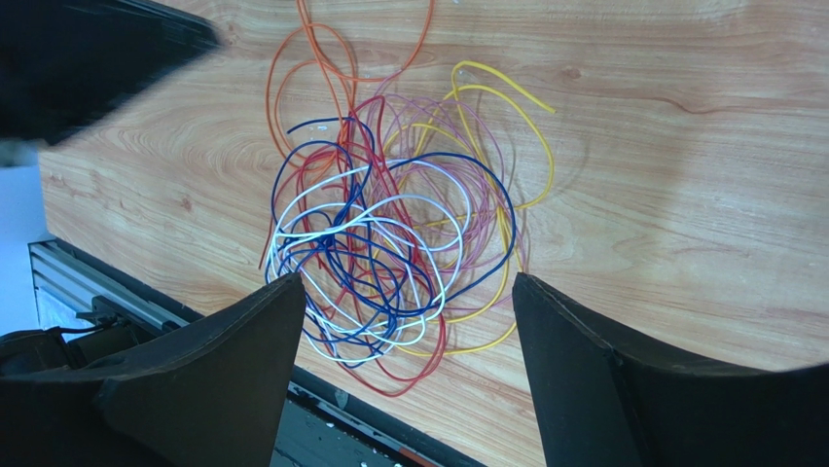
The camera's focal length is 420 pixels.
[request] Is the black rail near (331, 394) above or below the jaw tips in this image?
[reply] below
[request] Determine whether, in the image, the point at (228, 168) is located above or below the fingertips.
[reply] above
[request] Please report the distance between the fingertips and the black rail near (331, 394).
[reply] 27.6cm
